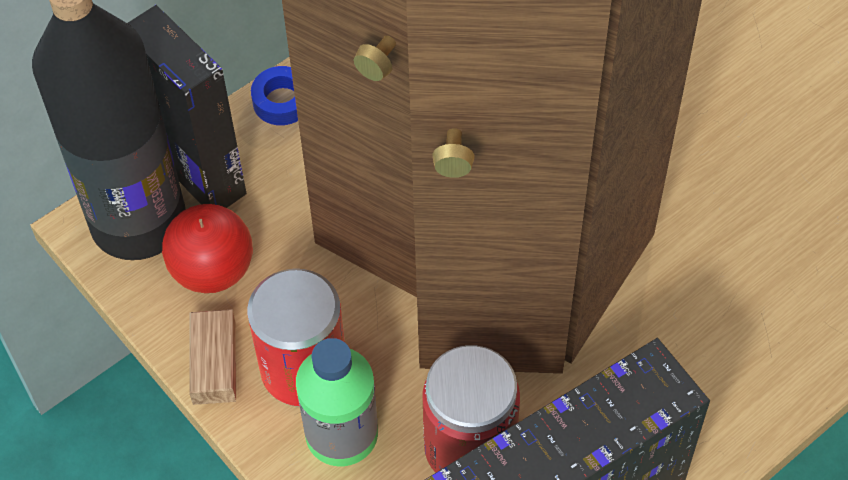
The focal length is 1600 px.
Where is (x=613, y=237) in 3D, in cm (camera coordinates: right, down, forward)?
(15.1, -0.2, 127.2)

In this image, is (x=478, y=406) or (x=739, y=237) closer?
(x=478, y=406)

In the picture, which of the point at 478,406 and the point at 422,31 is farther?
the point at 478,406

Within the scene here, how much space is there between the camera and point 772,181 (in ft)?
4.79

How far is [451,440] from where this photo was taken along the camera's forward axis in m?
1.23

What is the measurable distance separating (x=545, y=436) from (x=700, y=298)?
298 millimetres

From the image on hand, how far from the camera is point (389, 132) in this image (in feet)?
3.95

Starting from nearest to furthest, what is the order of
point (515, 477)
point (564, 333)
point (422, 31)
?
point (422, 31) → point (515, 477) → point (564, 333)

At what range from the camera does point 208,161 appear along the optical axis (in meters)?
1.38

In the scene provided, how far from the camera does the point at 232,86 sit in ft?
6.86

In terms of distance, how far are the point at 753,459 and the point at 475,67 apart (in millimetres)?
485

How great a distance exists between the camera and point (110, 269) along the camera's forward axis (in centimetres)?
141.9

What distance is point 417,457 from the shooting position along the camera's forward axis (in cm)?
131.9

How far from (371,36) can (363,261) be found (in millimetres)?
326

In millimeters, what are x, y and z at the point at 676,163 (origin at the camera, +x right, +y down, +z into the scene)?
(232, -70, 1470)

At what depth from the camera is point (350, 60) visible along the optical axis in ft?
3.80

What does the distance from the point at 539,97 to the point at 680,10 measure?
0.492 ft
